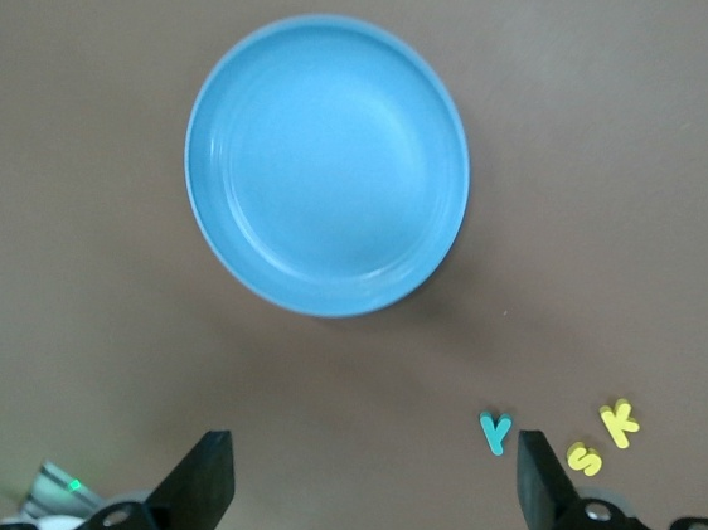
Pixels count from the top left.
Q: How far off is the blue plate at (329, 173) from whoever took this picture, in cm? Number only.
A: 34.7
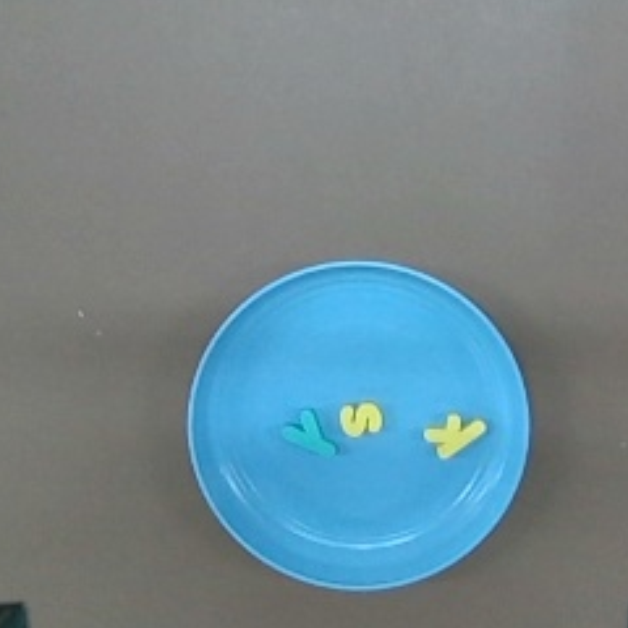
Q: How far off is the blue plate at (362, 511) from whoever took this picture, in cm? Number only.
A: 61.4
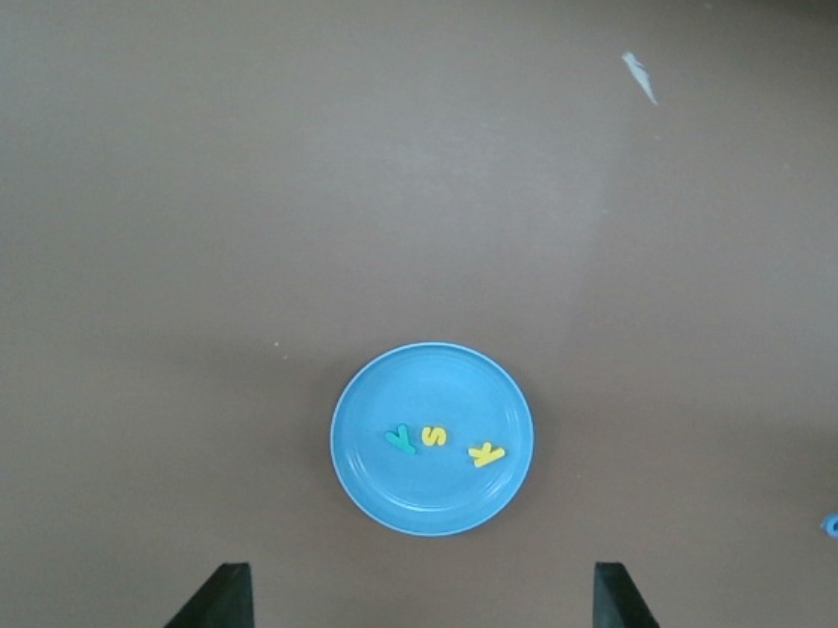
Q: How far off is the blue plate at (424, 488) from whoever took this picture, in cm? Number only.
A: 59.4
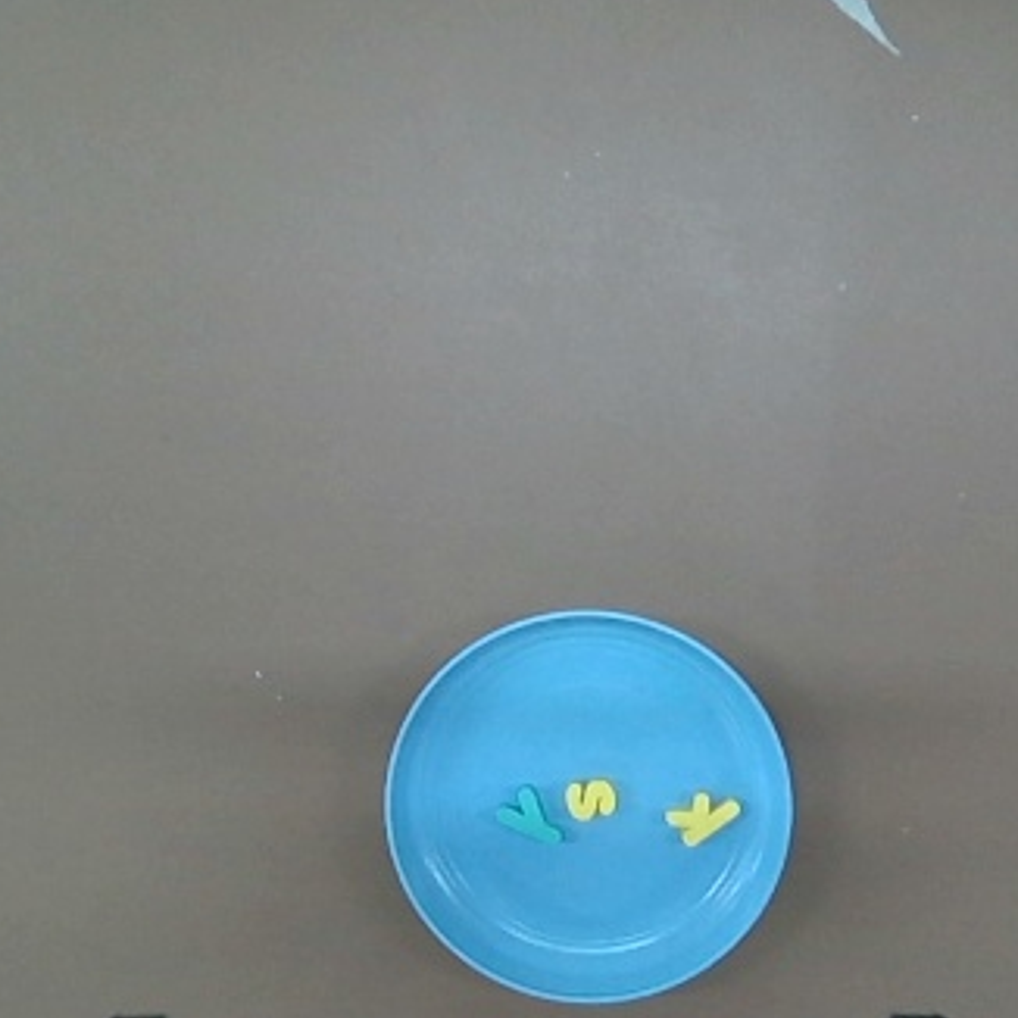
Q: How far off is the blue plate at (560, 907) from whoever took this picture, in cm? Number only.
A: 61.4
